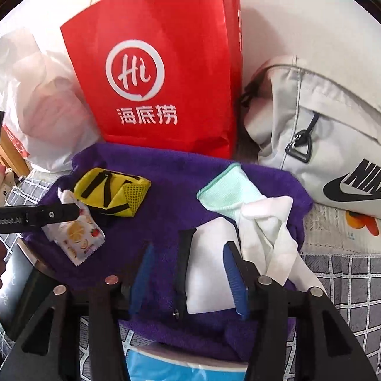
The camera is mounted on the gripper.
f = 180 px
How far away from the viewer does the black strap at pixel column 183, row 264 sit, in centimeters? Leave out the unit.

15.4

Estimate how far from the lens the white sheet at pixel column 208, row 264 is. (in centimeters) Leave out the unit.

14.3

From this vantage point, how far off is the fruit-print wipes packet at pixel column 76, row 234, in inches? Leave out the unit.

7.4

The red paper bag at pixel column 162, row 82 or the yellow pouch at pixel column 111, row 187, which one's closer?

red paper bag

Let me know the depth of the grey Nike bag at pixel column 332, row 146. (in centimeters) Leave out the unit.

15.6

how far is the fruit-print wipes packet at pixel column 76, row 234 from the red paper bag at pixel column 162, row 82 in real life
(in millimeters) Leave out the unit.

211

